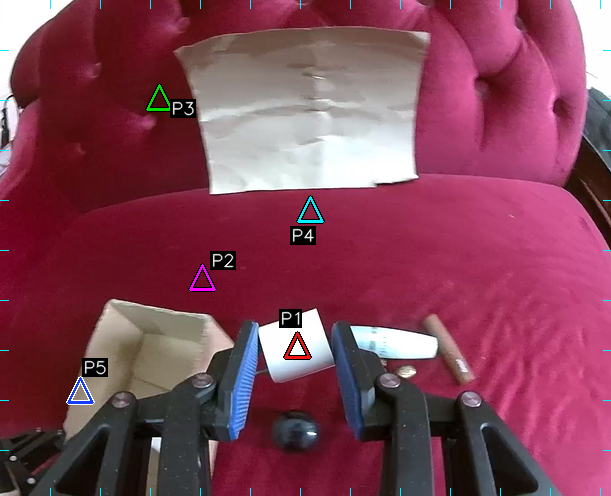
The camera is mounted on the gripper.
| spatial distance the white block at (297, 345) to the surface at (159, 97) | 0.424 meters |
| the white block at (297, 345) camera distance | 0.114 meters |
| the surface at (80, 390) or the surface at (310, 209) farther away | The surface at (310, 209) |
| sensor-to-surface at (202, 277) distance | 0.306 meters |
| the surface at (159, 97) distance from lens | 0.341 meters |
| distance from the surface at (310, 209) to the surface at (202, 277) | 0.161 meters |
